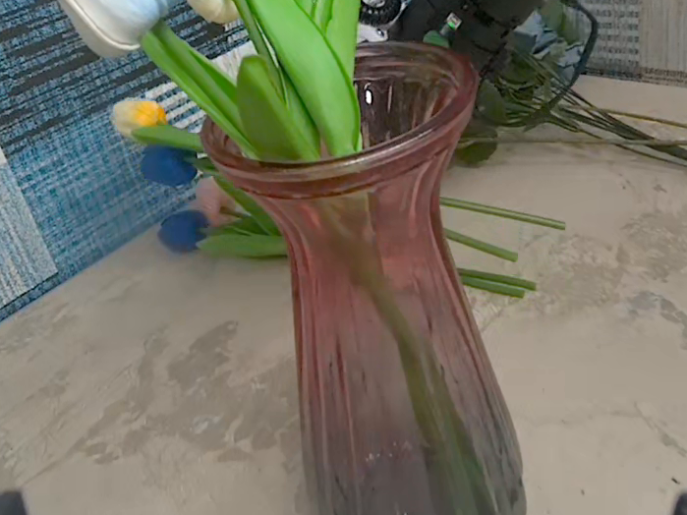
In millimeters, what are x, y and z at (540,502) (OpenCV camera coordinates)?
(96, 110, 346)

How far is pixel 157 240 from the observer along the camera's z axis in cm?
62.4

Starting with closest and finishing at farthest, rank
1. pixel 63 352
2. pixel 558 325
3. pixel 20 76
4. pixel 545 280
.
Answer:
1. pixel 558 325
2. pixel 545 280
3. pixel 63 352
4. pixel 20 76

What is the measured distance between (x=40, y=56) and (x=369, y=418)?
471 mm

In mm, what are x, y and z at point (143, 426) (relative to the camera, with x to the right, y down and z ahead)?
(-129, 97, 442)

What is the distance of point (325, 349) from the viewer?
0.849ft

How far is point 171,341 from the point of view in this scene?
50.3cm

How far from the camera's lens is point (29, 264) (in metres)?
0.616

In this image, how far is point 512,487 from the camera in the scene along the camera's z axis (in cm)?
31.0

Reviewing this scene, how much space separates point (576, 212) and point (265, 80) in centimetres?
39.5

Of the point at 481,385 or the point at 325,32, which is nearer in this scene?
the point at 325,32

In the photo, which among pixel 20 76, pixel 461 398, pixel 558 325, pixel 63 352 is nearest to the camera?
pixel 461 398

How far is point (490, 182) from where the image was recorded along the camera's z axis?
583 mm

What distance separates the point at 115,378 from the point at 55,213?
21.0 centimetres

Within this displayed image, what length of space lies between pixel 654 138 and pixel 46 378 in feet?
1.711

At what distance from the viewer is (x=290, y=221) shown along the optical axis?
0.220 meters

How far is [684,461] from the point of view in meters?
0.345

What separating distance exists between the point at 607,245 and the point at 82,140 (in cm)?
47.1

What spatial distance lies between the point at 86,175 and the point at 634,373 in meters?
0.496

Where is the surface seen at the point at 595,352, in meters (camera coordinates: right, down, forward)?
(0.151, 0.050, 0.412)

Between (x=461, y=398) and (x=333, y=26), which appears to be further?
(x=461, y=398)

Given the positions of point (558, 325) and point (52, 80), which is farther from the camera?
point (52, 80)

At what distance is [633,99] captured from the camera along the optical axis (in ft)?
2.144
